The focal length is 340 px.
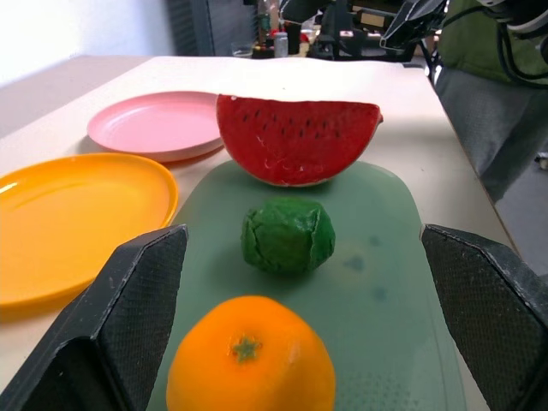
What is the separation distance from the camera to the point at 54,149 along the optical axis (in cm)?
41.9

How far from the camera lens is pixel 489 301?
6.9 cm

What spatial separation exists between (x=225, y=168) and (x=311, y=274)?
0.562 ft

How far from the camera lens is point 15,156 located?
40.6 centimetres

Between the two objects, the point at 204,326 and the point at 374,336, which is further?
the point at 374,336

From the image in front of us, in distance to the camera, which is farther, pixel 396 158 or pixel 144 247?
pixel 396 158

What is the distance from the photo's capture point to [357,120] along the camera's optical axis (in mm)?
291

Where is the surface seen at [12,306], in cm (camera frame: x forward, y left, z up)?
(21.5, 17.0, -6.4)

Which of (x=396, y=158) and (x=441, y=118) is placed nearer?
(x=396, y=158)

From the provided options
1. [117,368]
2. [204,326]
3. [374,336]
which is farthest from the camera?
[374,336]

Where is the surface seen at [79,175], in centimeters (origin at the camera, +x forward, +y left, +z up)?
(34.8, 20.3, 3.4)

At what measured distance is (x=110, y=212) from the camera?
0.303 meters

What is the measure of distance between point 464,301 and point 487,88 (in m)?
0.921

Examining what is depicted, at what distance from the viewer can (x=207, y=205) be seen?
1.010ft

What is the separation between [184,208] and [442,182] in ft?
0.828

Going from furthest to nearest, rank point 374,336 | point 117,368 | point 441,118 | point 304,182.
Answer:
point 441,118
point 304,182
point 374,336
point 117,368

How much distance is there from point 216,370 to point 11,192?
30.5 cm

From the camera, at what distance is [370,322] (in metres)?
0.208

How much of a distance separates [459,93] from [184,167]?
78.2 centimetres

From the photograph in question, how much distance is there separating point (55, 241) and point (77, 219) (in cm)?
2.8

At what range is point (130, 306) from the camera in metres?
0.065

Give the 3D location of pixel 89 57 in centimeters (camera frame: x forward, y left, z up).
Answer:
(82.3, 45.7, 37.0)

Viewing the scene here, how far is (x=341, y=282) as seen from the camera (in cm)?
23.4
